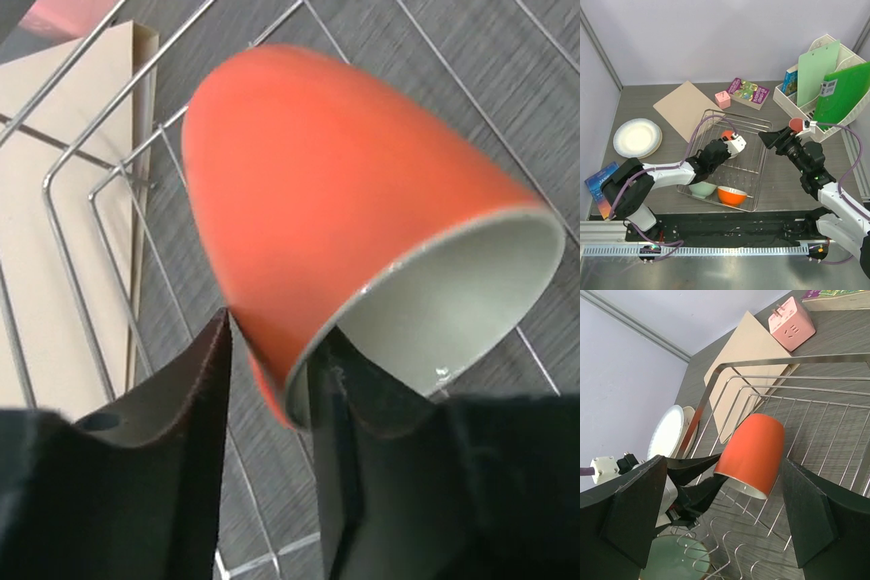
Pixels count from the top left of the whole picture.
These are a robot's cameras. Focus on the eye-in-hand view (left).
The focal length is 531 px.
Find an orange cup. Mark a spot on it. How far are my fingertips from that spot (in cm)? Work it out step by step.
Where the fingertips would meet: at (274, 324), depth: about 14.9 cm
Orange cup: at (353, 191), depth: about 11.1 cm
Ahead = object depth - fingertip depth = 11.1 - 14.9 = -3.8 cm
Right of the fingertips: about 1.7 cm
Down from the fingertips: about -3.2 cm
Distance = sqrt(ahead^2 + right^2 + down^2) = sqrt((-3.8)^2 + 1.7^2 + (-3.2)^2) = 5.3 cm
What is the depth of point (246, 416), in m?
0.25
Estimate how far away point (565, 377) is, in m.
0.18
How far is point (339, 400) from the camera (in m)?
0.09
